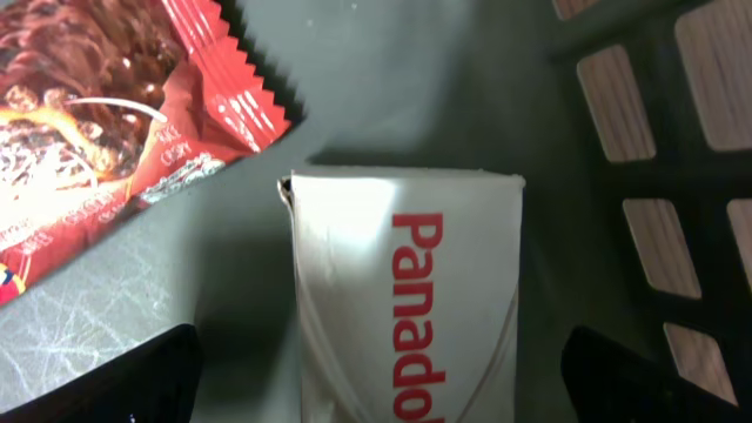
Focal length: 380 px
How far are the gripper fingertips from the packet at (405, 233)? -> about 3.5 centimeters
